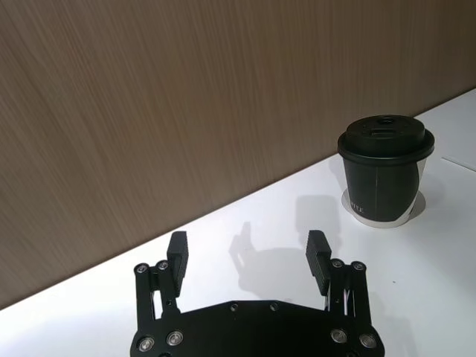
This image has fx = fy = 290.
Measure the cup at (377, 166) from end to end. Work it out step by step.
Real size: about 12.2 cm
Opposite edges: (358, 220), (396, 115)
Apparent size = sqrt((396 - 358)^2 + (220 - 115)^2) = 112 px
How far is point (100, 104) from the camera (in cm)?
30.8
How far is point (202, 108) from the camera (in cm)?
36.1
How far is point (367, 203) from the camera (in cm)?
31.2
